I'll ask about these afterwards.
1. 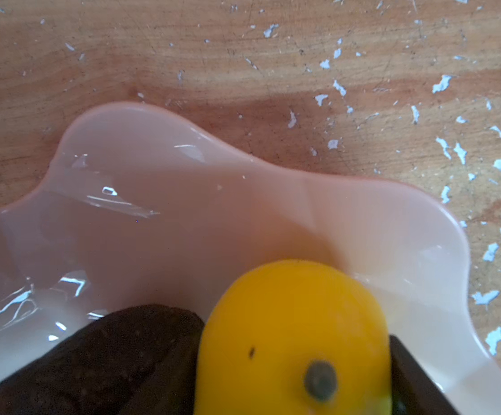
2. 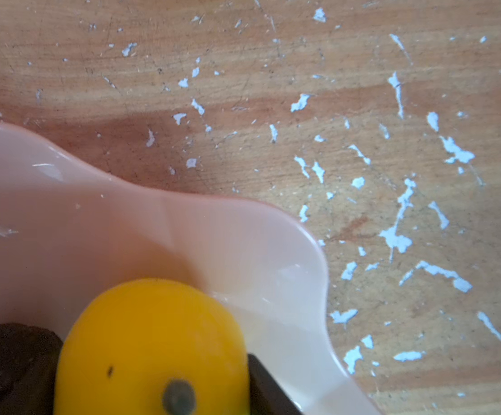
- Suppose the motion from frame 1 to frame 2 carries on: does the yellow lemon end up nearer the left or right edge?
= left
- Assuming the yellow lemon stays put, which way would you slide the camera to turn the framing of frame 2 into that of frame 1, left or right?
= left
